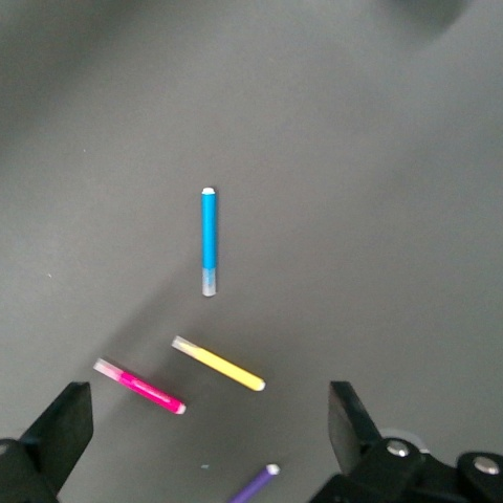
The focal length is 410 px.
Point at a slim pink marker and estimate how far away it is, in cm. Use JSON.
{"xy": [127, 379], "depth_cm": 53.7}
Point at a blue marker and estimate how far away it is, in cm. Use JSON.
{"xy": [209, 198], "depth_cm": 48.0}
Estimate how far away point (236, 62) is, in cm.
45.7
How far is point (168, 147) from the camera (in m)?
0.48
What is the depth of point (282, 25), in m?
0.45
